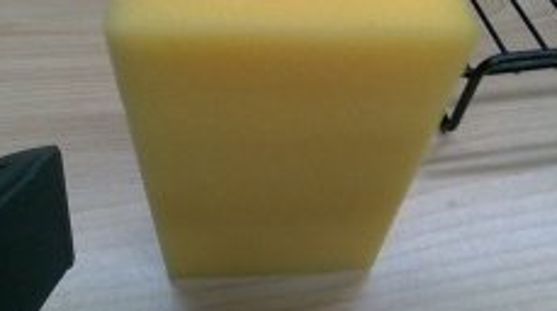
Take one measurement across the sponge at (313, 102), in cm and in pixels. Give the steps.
True size ≈ 6.7 cm
Edges: (122, 102), (446, 102)
Size in pixels = 446 - 122 = 324 px
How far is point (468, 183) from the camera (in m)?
0.21
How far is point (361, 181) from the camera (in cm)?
13.5
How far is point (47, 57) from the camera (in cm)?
23.2
